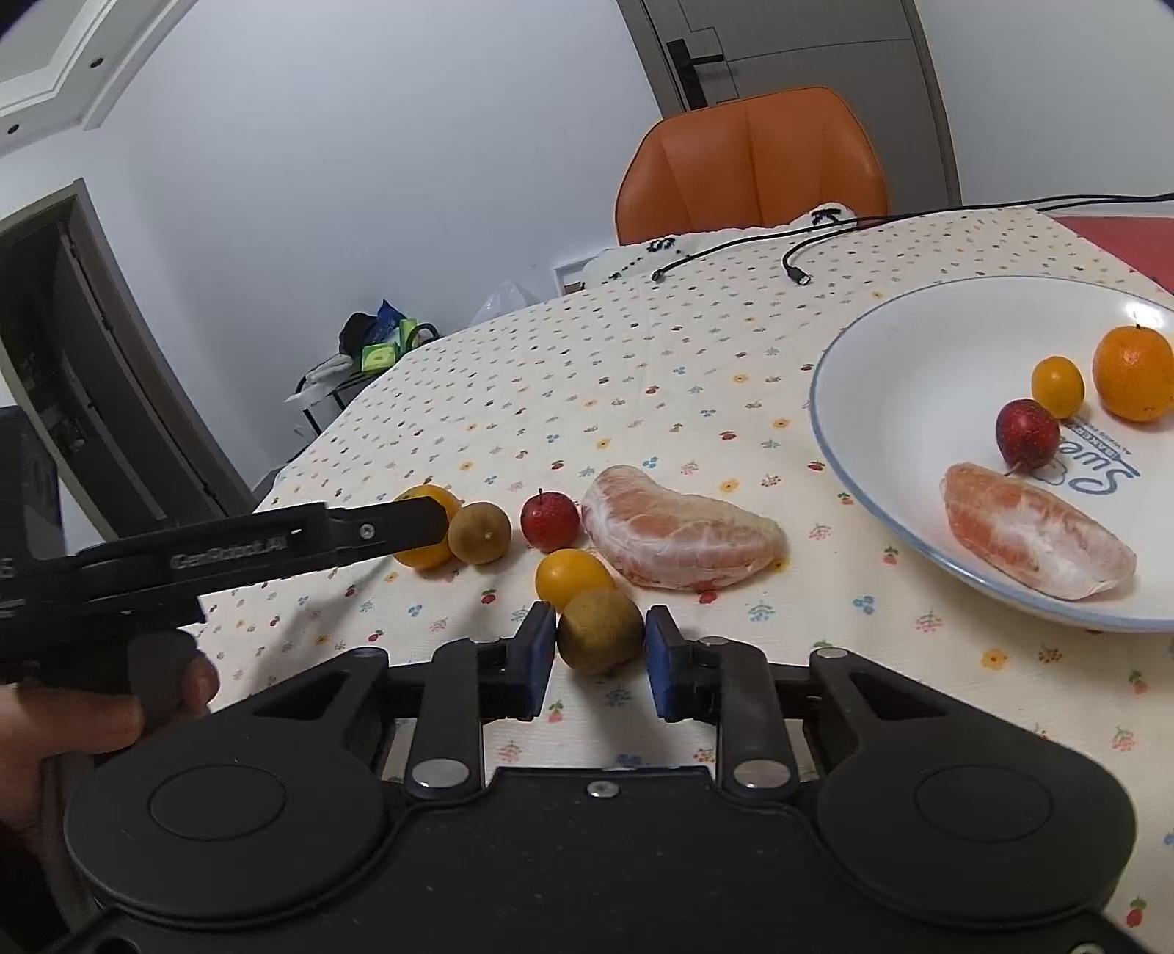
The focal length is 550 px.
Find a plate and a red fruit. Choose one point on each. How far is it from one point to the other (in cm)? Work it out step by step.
Plate: pixel (918, 323), depth ≈ 20.9 cm
Red fruit: pixel (551, 520), depth ≈ 21.7 cm
Offset in the image plane ≈ 18.3 cm
Depth offset = 21.7 - 20.9 = 0.8 cm
Straight-line distance = √(offset in the image plane² + depth offset²) = √(18.3² + 0.8²) = 18.3 cm
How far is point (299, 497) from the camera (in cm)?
37.8
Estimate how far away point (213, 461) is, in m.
2.26
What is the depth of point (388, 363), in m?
1.77
